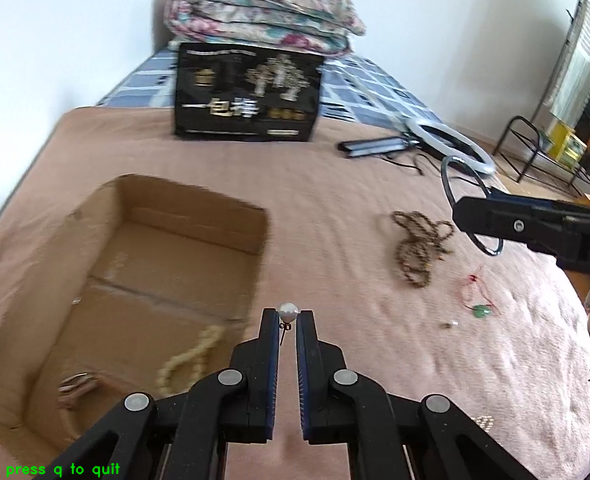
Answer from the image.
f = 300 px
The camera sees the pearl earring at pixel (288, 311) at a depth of 0.122 meters.
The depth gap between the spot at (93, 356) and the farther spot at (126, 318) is 0.031 meters.
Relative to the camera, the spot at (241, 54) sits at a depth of 0.377 meters.
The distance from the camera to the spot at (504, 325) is 0.305 meters.
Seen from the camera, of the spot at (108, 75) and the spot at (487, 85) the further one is the spot at (487, 85).
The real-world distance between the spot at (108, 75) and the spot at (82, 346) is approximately 0.685 meters.
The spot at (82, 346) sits 0.192 meters from the camera.
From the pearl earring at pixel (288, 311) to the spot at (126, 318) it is 0.176 meters.
